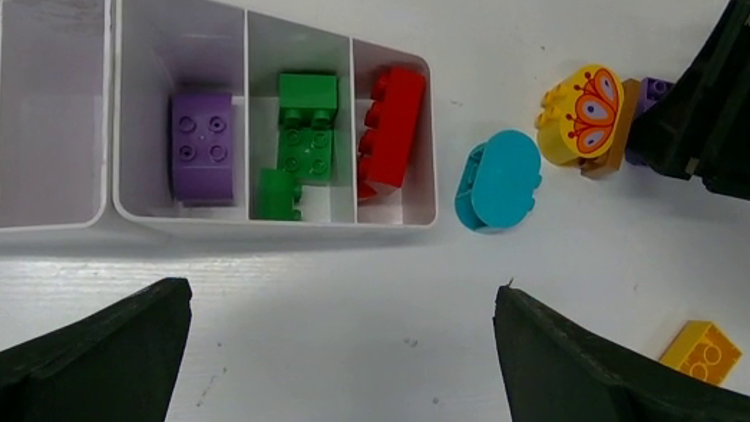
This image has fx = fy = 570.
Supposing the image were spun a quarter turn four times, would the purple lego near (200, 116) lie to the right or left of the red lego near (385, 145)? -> Left.
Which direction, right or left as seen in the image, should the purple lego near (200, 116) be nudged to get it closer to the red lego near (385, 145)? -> Right.
